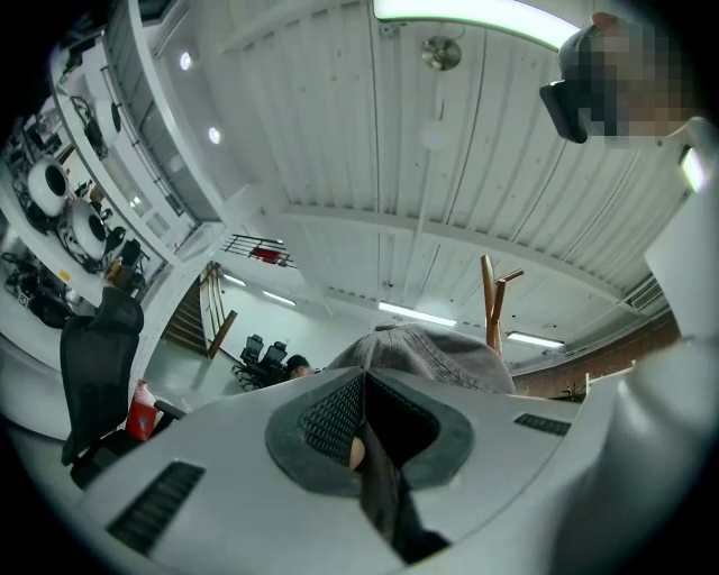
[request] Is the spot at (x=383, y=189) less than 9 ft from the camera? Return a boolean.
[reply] true
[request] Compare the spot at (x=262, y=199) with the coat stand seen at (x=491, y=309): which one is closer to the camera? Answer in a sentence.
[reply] Between the coat stand seen at (x=491, y=309) and the spot at (x=262, y=199), the nearer to the camera turns out to be the coat stand seen at (x=491, y=309).
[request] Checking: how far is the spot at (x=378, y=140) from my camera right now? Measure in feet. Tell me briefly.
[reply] The spot at (x=378, y=140) is at a depth of 3.6 ft.
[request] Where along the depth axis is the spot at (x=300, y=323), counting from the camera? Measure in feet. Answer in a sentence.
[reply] The range from the camera to the spot at (x=300, y=323) is 14.2 ft.
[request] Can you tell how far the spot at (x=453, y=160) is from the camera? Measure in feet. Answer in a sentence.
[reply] Relative to the camera, the spot at (x=453, y=160) sits at a depth of 3.4 ft.
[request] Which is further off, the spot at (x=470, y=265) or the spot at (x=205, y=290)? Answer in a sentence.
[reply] Between the spot at (x=205, y=290) and the spot at (x=470, y=265), the one that lies farther from the camera is the spot at (x=205, y=290).
